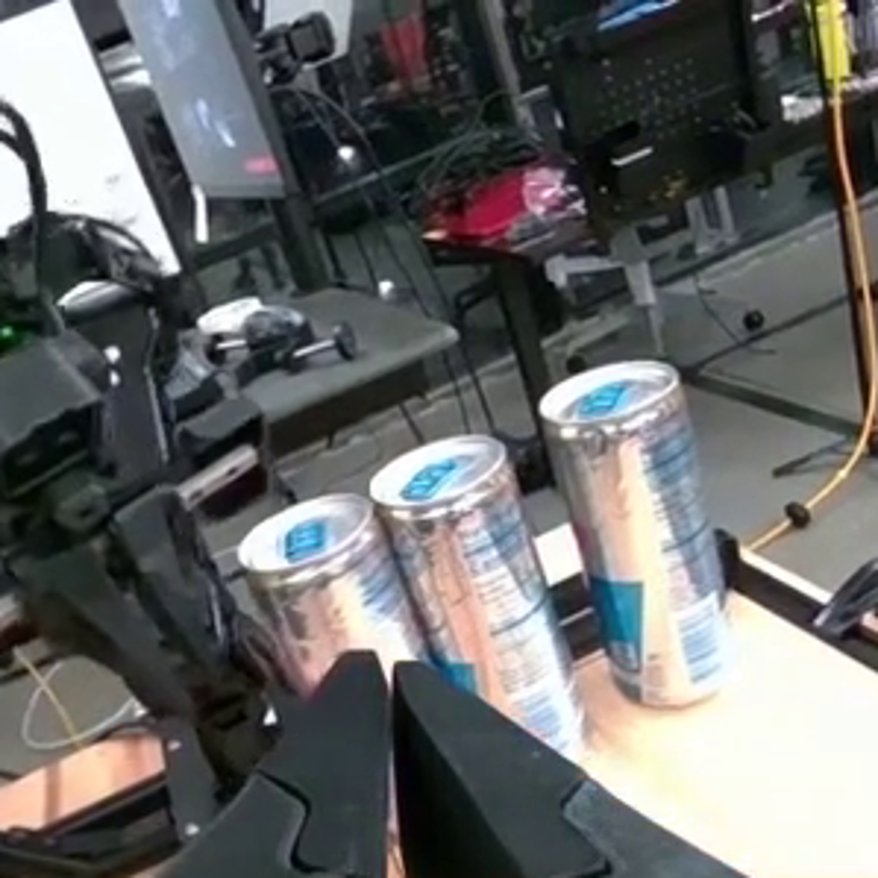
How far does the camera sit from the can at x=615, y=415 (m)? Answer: 0.346 meters.
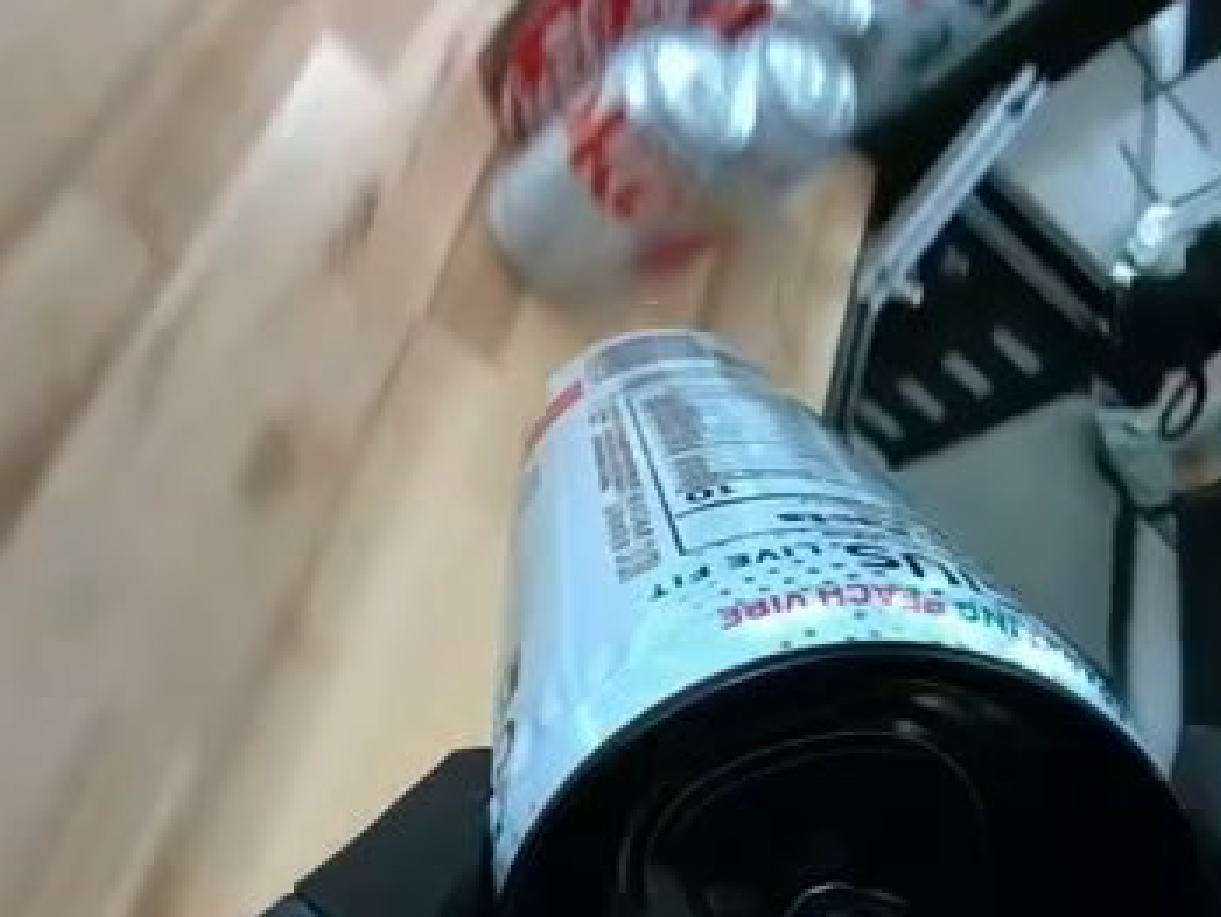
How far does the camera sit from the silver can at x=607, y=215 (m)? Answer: 0.479 meters.
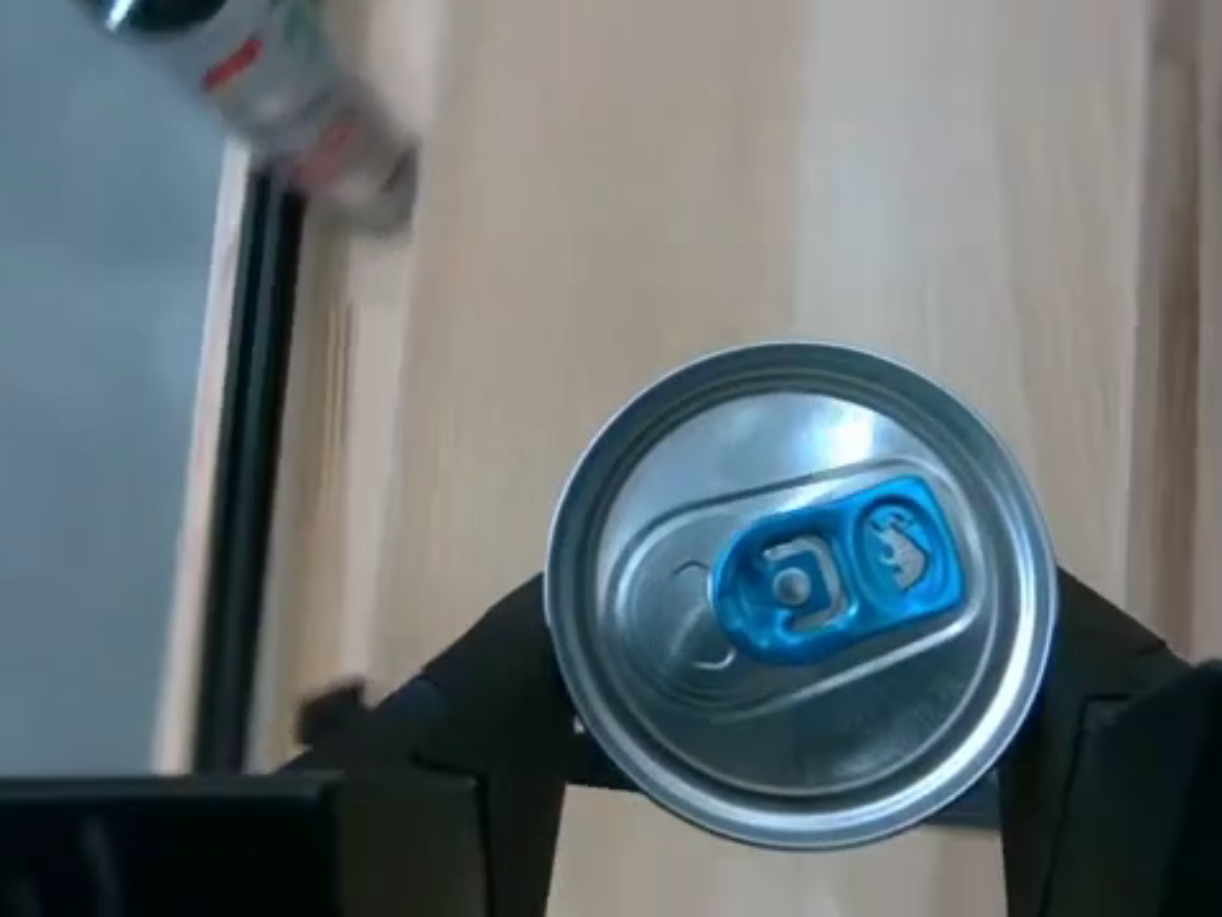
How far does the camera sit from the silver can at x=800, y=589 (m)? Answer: 0.081 meters.
